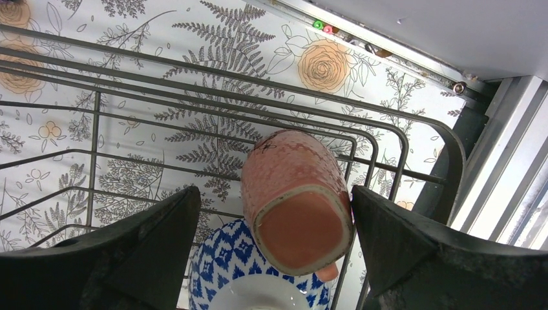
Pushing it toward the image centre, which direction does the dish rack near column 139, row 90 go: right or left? right
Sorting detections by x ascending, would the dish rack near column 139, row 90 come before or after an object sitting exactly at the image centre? before
